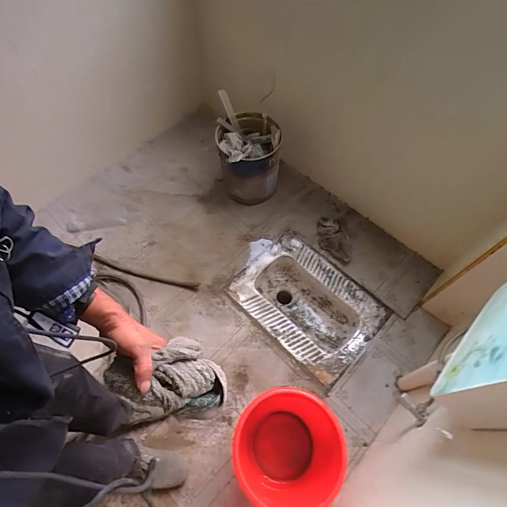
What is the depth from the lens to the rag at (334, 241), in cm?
146.0
